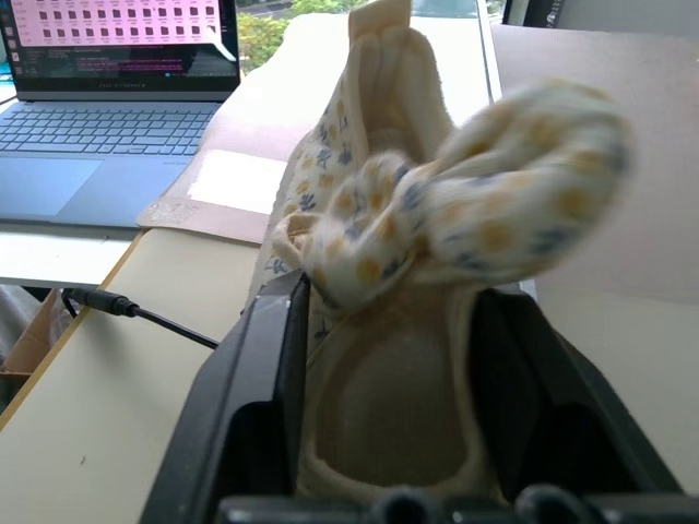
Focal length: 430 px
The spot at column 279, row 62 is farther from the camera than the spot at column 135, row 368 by 0.22 metres.
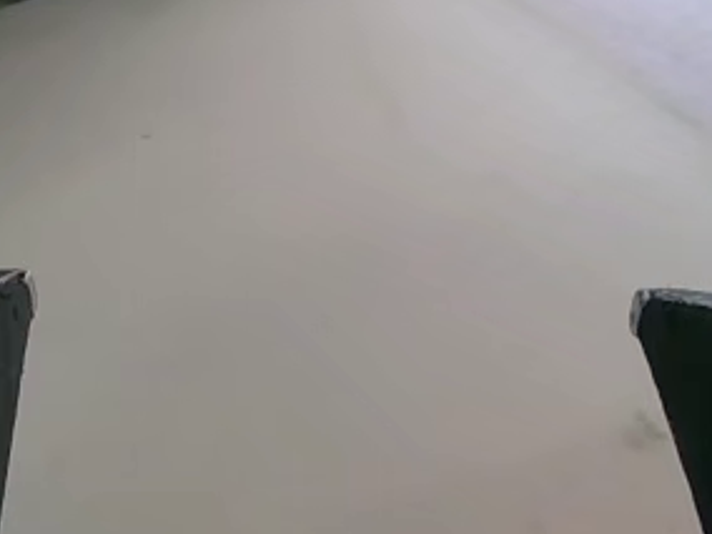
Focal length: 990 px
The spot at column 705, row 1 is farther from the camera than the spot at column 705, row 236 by 0.07 metres.
